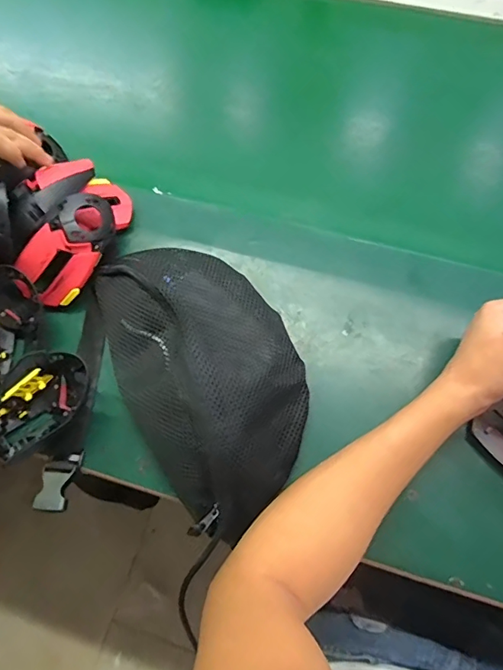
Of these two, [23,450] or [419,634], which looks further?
[419,634]

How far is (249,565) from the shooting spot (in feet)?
1.144

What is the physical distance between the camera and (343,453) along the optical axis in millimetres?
376

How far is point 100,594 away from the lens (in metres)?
0.961

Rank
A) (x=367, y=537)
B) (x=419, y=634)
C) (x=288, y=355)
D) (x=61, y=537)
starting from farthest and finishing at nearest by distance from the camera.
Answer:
(x=61, y=537), (x=419, y=634), (x=288, y=355), (x=367, y=537)

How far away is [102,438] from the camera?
449 millimetres

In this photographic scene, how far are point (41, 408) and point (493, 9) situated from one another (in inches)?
29.29

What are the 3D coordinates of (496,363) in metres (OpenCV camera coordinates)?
(0.188, 0.022, 0.358)

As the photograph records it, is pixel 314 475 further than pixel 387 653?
No

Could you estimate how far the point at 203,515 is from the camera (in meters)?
0.391

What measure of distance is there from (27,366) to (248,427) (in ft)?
0.687

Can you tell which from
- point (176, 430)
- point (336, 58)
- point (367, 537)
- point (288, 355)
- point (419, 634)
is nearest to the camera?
point (367, 537)

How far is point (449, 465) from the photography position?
1.393ft

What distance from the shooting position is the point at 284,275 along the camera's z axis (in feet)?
1.591

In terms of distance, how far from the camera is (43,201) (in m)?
0.466

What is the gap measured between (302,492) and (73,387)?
23.8 centimetres

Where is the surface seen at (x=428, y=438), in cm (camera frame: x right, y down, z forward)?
(13.8, 8.0, 36.7)

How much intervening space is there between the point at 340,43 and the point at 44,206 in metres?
0.497

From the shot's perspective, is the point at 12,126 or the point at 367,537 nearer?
the point at 367,537

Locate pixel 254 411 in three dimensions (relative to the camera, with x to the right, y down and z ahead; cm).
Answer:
(0.3, 6.3, 39.5)

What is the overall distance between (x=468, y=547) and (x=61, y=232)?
1.510ft

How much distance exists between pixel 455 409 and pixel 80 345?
1.159 feet

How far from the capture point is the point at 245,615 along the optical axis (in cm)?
29.5
